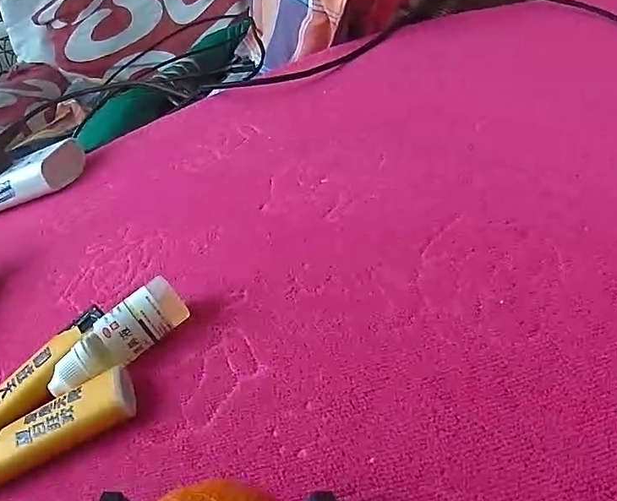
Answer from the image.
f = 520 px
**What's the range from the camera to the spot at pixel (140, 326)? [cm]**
Around 18.4 cm.

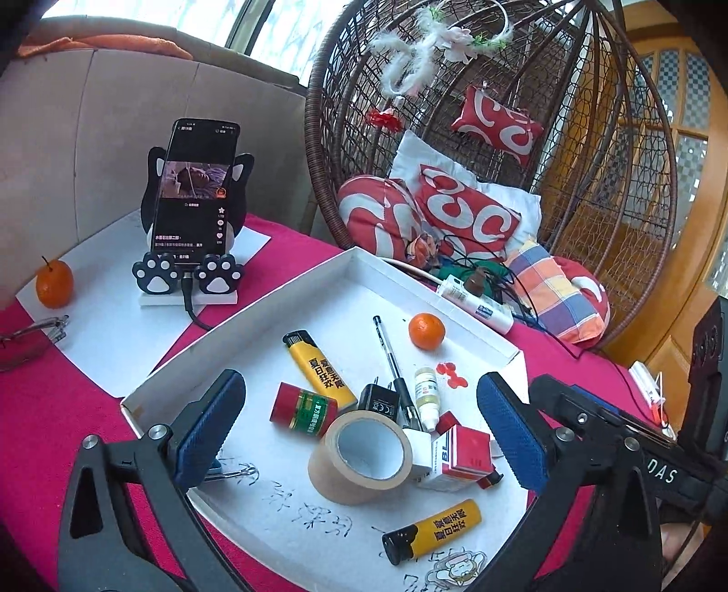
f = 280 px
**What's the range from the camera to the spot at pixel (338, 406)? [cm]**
Around 19.3 cm.

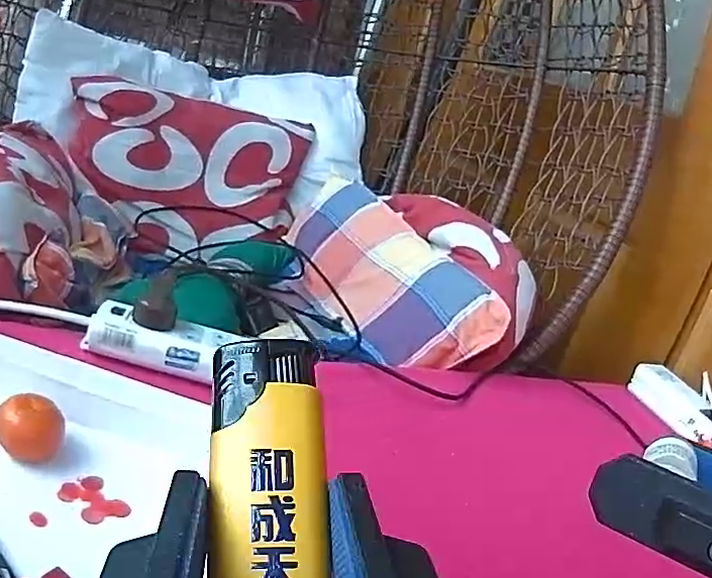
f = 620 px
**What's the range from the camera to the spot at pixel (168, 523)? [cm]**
Around 9.5 cm.

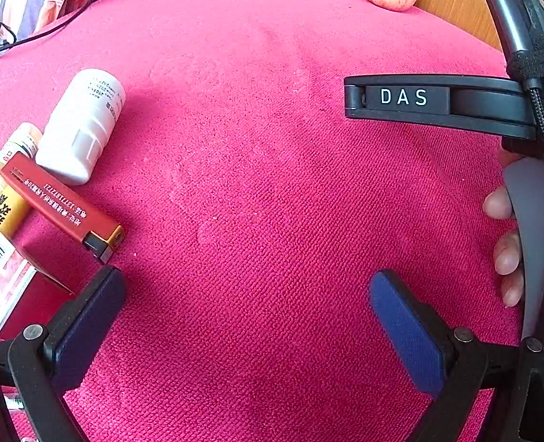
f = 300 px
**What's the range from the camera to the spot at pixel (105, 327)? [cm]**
Around 8.5 cm.

